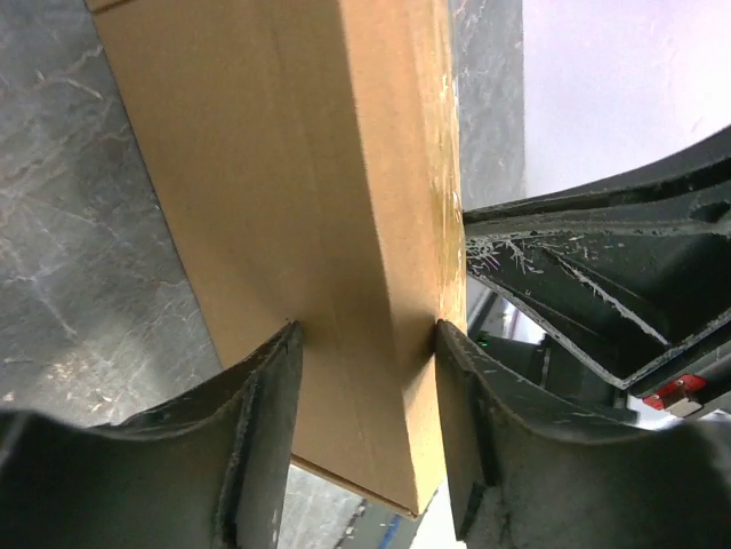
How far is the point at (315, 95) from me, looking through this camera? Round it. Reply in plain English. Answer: I'd say 10 cm.
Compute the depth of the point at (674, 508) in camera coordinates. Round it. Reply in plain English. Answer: It's roughly 4 cm from the lens.
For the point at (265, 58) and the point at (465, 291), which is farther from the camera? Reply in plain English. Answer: The point at (465, 291), by depth.
